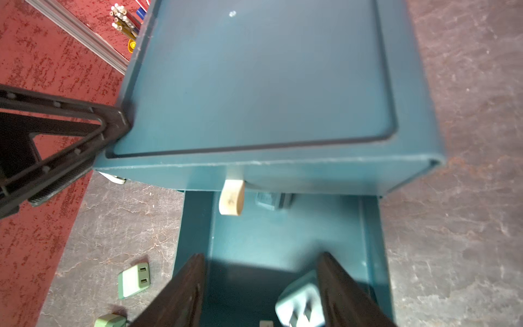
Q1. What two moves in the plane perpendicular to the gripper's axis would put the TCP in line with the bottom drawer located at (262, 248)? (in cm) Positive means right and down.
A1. (0.4, 9.5)

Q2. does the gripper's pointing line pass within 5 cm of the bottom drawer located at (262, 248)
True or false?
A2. false

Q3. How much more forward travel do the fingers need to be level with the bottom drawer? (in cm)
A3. 8.8

